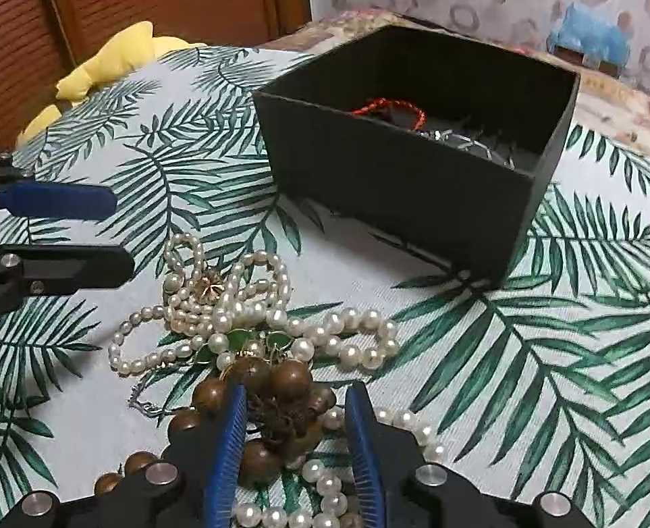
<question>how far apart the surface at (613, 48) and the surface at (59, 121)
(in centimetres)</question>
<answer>roughly 198.1 centimetres</answer>
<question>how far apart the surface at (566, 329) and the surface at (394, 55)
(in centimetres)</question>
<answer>roughly 19.6 centimetres</answer>
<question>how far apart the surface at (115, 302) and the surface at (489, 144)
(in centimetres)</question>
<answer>roughly 22.4 centimetres</answer>
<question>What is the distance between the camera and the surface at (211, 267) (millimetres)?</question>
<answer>186 millimetres or so.</answer>
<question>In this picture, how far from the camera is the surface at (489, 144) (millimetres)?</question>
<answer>The camera is 232 millimetres from the surface at (489, 144).</answer>
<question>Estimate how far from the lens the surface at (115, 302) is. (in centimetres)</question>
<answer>Roughly 17.7 centimetres from the viewpoint.</answer>
